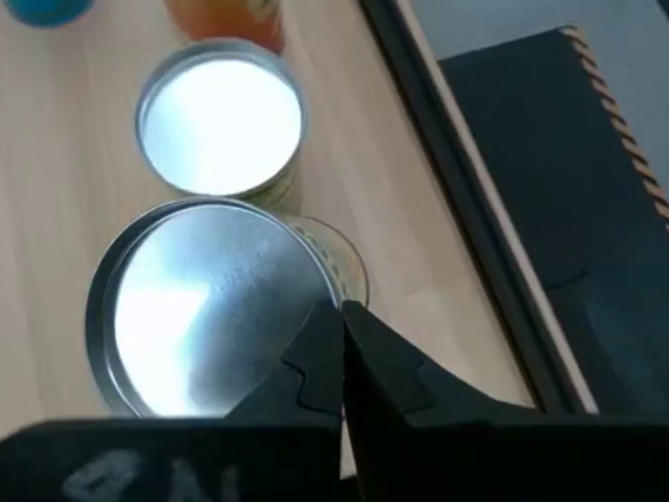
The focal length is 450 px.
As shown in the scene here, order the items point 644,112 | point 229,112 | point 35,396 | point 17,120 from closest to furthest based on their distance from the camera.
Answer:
1. point 229,112
2. point 35,396
3. point 17,120
4. point 644,112

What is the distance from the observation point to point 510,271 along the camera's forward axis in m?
0.292

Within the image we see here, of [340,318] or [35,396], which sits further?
[35,396]

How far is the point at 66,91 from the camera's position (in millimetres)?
298

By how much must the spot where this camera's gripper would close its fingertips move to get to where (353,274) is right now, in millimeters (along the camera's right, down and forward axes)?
(9, -5, 167)

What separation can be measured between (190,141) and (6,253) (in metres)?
0.211

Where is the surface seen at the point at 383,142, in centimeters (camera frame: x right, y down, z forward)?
(3.2, -7.2, 30.6)

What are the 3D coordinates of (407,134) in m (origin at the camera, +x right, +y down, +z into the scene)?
(0.049, -0.080, 0.314)

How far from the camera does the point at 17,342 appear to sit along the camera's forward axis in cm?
27.3

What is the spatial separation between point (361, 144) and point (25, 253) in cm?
23.7

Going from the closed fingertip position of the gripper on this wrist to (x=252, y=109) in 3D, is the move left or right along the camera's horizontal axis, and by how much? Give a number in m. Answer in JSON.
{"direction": "left", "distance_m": 0.033}

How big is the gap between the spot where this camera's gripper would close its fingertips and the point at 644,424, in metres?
0.077

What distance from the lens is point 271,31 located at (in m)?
0.267

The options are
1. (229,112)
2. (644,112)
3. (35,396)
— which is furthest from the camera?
(644,112)

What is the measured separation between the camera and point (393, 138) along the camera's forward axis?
1.017ft

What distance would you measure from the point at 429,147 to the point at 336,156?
0.068 metres

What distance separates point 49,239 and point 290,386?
295 mm

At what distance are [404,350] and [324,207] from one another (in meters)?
0.210

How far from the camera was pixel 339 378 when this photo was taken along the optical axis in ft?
0.222

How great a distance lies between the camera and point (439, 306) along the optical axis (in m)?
0.285

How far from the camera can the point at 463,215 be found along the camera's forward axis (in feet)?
0.981

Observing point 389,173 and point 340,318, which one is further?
point 389,173

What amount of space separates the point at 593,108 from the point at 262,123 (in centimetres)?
103.4

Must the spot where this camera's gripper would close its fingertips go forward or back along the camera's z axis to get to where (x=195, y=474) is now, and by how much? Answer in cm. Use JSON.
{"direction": "back", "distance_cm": 7.6}

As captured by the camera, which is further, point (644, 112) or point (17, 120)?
point (644, 112)

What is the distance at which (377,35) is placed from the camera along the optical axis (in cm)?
33.3

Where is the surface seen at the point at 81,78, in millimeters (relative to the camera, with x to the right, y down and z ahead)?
(-178, -121, 303)
